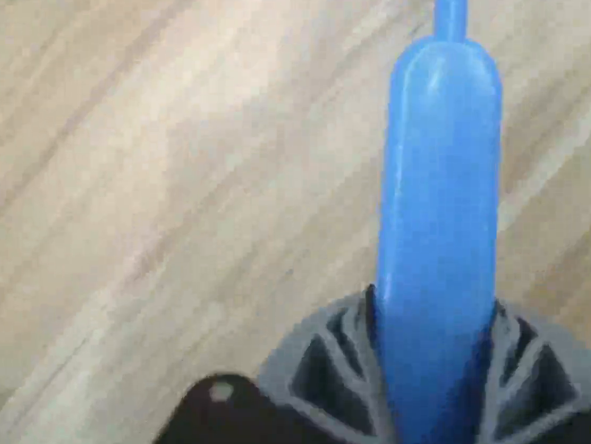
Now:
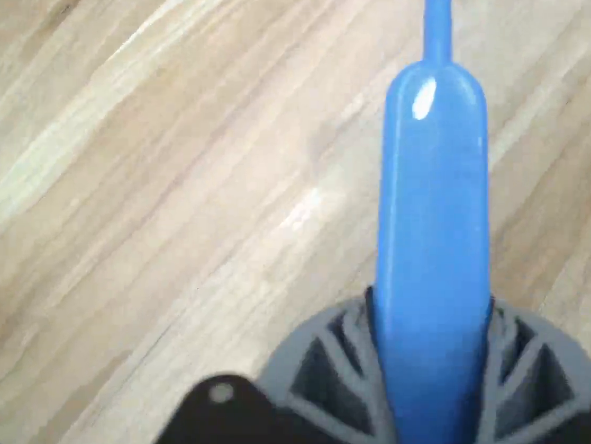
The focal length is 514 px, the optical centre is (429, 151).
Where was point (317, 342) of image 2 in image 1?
on the gripper
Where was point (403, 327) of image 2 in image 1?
moved
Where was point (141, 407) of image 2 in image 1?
out of view
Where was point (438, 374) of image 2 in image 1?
moved
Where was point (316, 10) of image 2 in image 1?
out of view
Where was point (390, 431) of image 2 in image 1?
on the gripper
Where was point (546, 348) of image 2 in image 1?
on the gripper
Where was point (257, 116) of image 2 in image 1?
[208, 23]
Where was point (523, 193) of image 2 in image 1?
out of view
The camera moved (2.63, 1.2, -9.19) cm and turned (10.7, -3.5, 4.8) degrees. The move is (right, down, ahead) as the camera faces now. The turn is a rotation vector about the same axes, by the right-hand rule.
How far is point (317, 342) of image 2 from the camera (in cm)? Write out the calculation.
Same point in image 1: it moves with the camera, so can't triangulate
Depth ~ 9.5 cm
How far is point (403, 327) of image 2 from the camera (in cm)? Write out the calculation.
Same point in image 1: it moved, so can't triangulate
Depth ~ 10.6 cm
